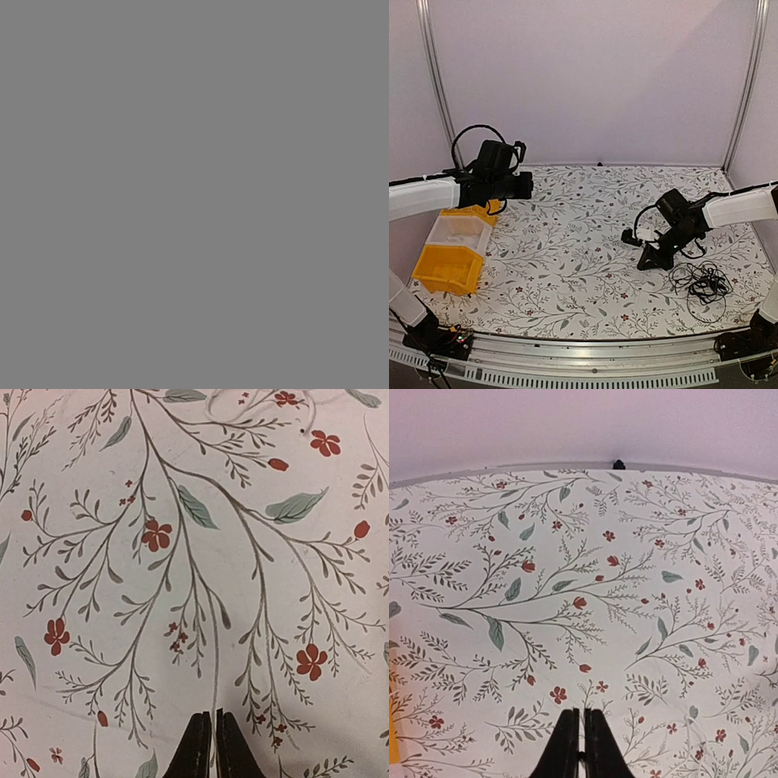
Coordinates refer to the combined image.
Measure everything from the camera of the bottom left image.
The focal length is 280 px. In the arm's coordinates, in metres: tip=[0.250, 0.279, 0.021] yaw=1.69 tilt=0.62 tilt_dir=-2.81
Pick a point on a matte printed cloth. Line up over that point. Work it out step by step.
Matte printed cloth: pixel (191, 591)
Where the gripper would land: (216, 711)
Error right in the picture: about -0.010 m
Error up in the picture: about 0.052 m
Picture right, in the arm's axes = (cos(yaw), sin(yaw)) = (cos(1.69), sin(1.69)) = (-0.119, 0.993)
Picture up, in the arm's axes = (-sin(yaw), cos(yaw)) = (-0.993, -0.119)
Move = error right * picture right + error up * picture up = -0.010 * (-0.119, 0.993) + 0.052 * (-0.993, -0.119) = (-0.050, -0.016) m
New position = tip + move = (0.250, 0.279) + (-0.050, -0.016) = (0.200, 0.263) m
Distance to move = sqrt((-0.050)^2 + (-0.016)^2) = 0.052 m
Lined up before moving (within 0.02 m)? 0.052 >= 0.02, so no
